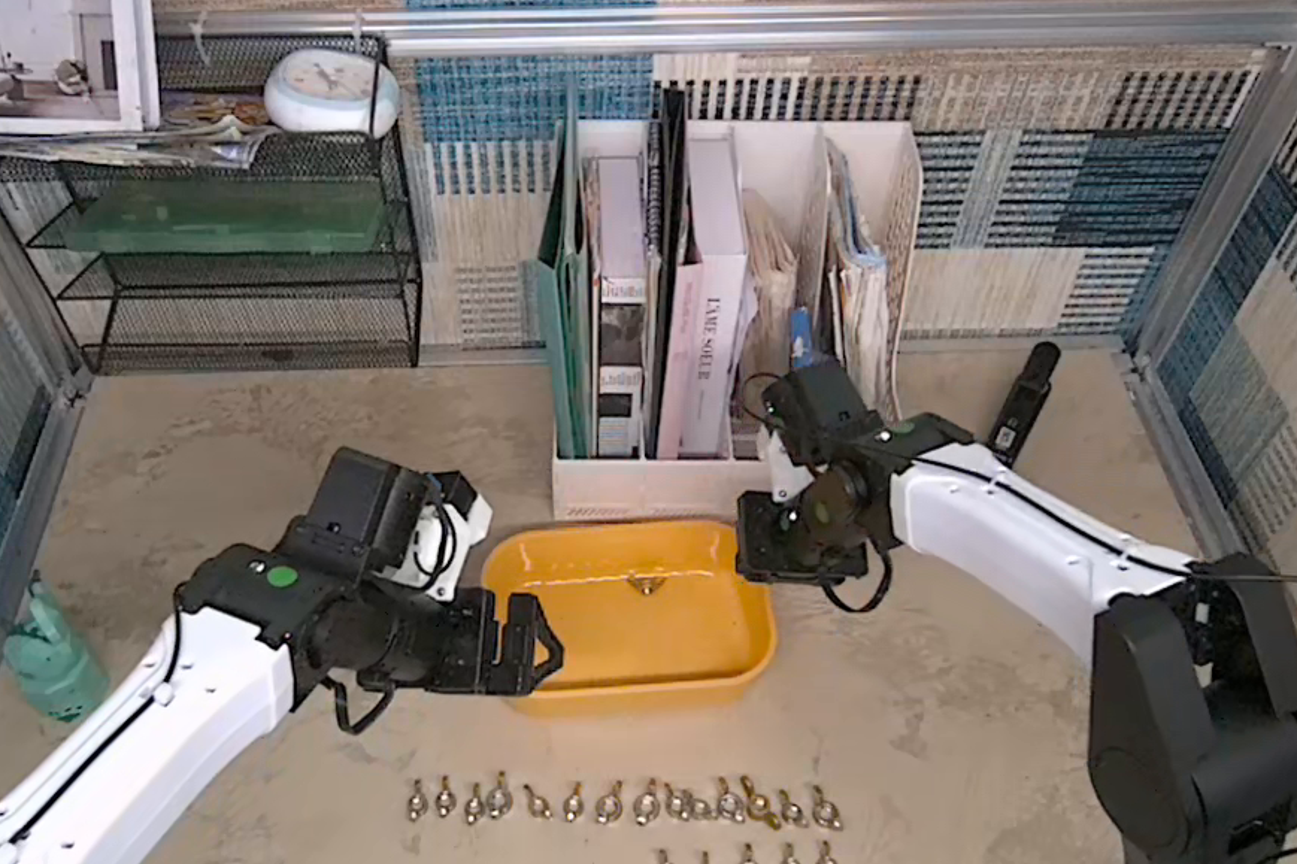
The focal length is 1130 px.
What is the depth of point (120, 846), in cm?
47.2
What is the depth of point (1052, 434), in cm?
115.7
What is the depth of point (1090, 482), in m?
1.134
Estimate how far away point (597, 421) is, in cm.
106.7
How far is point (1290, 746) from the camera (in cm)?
53.8
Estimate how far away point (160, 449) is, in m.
1.151
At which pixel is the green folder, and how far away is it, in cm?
(564, 267), 86.4 cm
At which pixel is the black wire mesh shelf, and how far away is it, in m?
(302, 251), 0.947 m
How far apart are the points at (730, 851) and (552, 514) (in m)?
0.352
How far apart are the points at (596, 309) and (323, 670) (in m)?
0.450
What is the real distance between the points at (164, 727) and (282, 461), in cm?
66.7
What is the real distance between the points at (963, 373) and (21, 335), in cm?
99.6
